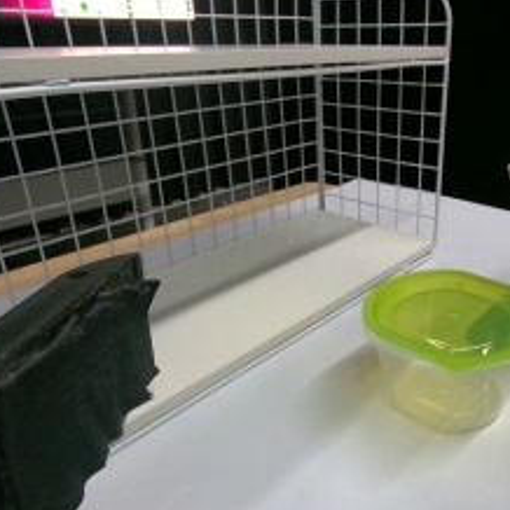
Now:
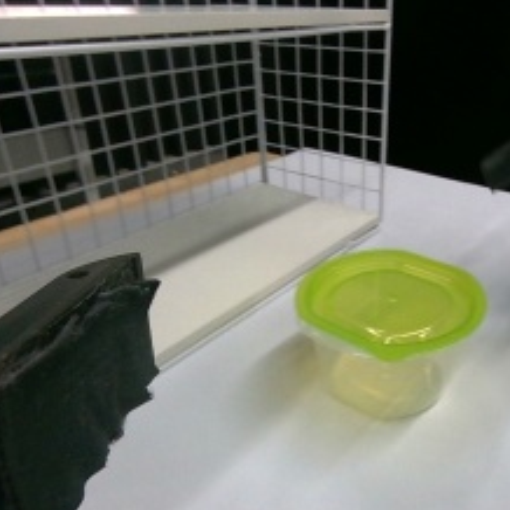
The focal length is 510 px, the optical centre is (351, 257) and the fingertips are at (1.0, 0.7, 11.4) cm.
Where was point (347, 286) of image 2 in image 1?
[411, 302]
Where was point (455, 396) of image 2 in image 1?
out of view
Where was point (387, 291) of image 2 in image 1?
[449, 307]
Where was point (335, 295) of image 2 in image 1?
[400, 310]
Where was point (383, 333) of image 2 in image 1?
[446, 346]
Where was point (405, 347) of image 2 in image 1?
[469, 359]
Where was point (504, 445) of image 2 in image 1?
out of view
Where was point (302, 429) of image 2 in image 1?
[365, 438]
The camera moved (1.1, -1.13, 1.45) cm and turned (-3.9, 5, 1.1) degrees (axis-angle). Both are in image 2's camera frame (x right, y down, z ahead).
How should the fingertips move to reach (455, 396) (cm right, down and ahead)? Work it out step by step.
Match in image 1: out of view, so can't triangulate
Depth ≈ 30.3 cm
Right of the camera = (x − centre x) × depth / focal length = (455 − 351) × 30.3 / 510 = 6.2 cm
Down from the camera = (y − centre y) × depth / focal length = (396 − 257) × 30.3 / 510 = 8.3 cm
From the fingertips = (right, down, depth) − fingertips = (6.2, 8.3, 30.3) − (1.0, 0.7, 11.4) = (5.2, 7.6, 18.9) cm
Would closing now pinch that exact spot? no
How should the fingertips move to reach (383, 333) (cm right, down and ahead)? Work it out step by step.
Match in image 1: (446, 346)
Lens distortion: small
With the camera's turn undone = (446, 346) rotated by (3.9, -5, -1.1) degrees = (401, 308)
Parallax in y = 308 − 333 = -25 px
Pixels from centre = 308 − 257 = 51 px
Depth = (focal length × move down − pixels from centre × move ahead) / parallax = (510 × (-1.13) − 51 × 1.45) / (-25) = (-576.3 − 73.95) / (-25) = -650.25 / (-25) = 26.0 cm
Right of the camera = (x − centre x) × depth / focal length = (383 − 351) × 26.0 / 510 = 1.6 cm
Down from the camera = (y − centre y) × depth / focal length = (333 − 257) × 26.0 / 510 = 3.9 cm
From the fingertips = (right, down, depth) − fingertips = (1.6, 3.9, 26.0) − (1.0, 0.7, 11.4) = (0.6, 3.2, 14.6) cm
Would closing now pinch that exact spot? no
